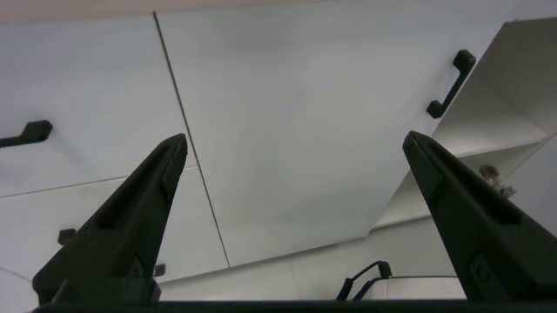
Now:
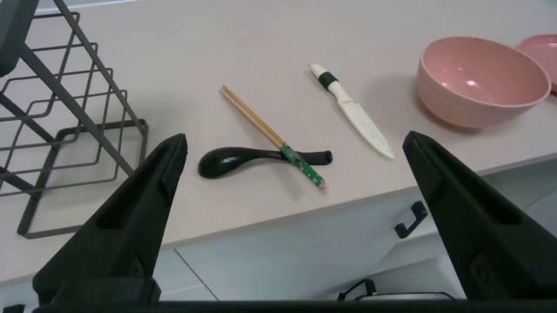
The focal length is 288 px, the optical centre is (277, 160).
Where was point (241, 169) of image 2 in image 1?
out of view
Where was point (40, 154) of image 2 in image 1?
out of view
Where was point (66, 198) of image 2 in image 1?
out of view
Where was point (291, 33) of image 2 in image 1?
out of view
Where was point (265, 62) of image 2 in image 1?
out of view
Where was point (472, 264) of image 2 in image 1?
on the gripper
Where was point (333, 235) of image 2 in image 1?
[361, 89]
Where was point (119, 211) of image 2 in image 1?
on the gripper
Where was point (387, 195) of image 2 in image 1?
out of view
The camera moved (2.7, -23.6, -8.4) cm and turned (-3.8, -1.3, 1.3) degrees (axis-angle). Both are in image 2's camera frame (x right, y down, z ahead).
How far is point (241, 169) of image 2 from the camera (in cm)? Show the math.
Same point in image 1: out of view, so can't triangulate
Estimated depth ≈ 35.2 cm
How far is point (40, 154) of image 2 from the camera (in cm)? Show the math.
Same point in image 1: out of view, so can't triangulate
Estimated depth ≈ 37.7 cm
